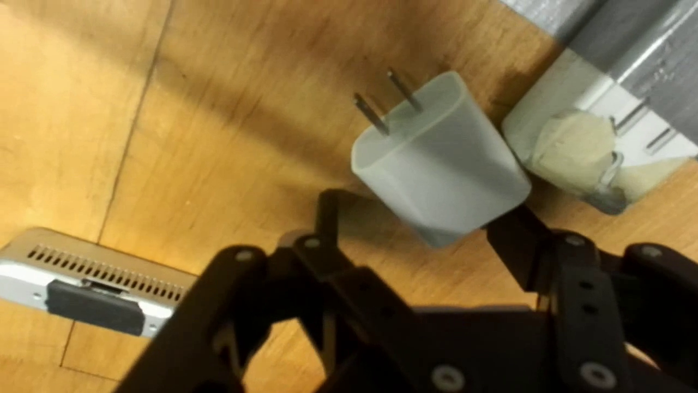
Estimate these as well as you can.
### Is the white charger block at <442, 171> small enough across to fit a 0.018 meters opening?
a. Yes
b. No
b

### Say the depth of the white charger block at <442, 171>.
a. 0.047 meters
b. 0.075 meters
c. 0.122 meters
c

